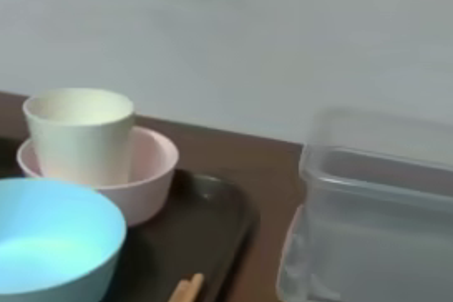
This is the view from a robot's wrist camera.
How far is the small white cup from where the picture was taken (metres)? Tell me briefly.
That's 0.374 m.
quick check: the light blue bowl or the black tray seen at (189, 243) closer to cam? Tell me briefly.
Should be the light blue bowl.
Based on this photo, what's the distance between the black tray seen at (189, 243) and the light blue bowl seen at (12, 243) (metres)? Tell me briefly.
0.121 m
